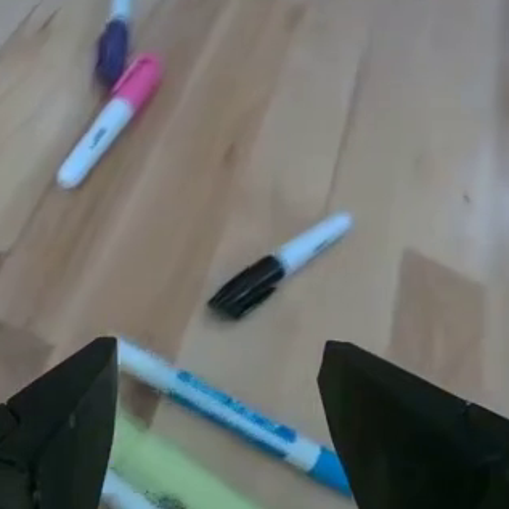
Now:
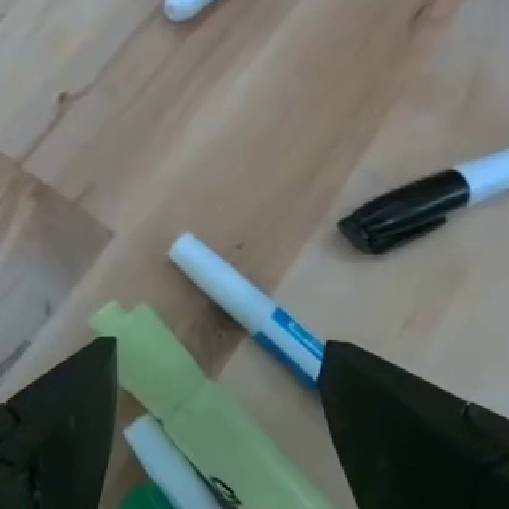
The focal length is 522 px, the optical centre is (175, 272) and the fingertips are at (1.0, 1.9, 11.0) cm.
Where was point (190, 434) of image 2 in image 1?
[140, 473]
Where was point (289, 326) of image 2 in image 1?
[191, 382]
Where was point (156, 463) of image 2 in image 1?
[122, 499]
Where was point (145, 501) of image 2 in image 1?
out of view
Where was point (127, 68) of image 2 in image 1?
[39, 226]
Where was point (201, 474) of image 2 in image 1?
[155, 500]
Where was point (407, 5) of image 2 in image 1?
[220, 150]
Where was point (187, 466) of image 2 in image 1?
[144, 498]
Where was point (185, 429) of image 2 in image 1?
[135, 470]
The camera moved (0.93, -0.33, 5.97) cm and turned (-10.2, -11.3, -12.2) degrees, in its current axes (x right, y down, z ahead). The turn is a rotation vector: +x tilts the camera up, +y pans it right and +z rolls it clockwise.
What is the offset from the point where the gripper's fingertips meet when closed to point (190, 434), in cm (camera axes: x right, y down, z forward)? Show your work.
Match in image 1: (140, 473)
Lens distortion: small
Without the rotation = (140, 473) rotated by (10.2, 11.3, 12.2) degrees = (212, 372)
Shift in y = 372 - 434 = -62 px
Pixels from centre = 372 - 272 = 100 px
Depth = (focal length * move down - pixels from centre * move ahead) / shift = (522 * (-0.33) - 100 * 5.97) / (-62) = (-172.26 - 597) / (-62) = -769.26 / (-62) = 12.4 cm
Right of the camera = (x - centre x) * depth / focal length = (190 - 175) * 12.4 / 522 = 0.4 cm
Down from the camera = (y - centre y) * depth / focal length = (434 - 272) * 12.4 / 522 = 3.8 cm
Offset = (right, down, depth) - fingertips = (0.4, 3.8, 12.4) - (1.0, 1.9, 11.0) = (-0.6, 1.9, 1.4) cm
Between the fingers? no
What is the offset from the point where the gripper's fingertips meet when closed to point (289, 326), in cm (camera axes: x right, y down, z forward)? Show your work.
Match in image 1: (191, 382)
Lens distortion: small
Without the rotation = (191, 382) rotated by (10.2, 11.3, 12.2) degrees = (280, 301)
Shift in y = 301 - 326 = -25 px
Pixels from centre = 301 - 272 = 29 px
Depth = (focal length * move down - pixels from centre * move ahead) / shift = (522 * (-0.33) - 29 * 5.97) / (-25) = (-172.26 - 173.13) / (-25) = -345.39 / (-25) = 13.8 cm
Right of the camera = (x - centre x) * depth / focal length = (289 - 175) * 13.8 / 522 = 3.0 cm
Down from the camera = (y - centre y) * depth / focal length = (326 - 272) * 13.8 / 522 = 1.4 cm
Offset = (right, down, depth) - fingertips = (3.0, 1.4, 13.8) - (1.0, 1.9, 11.0) = (2.0, -0.5, 2.8) cm
Between the fingers? no
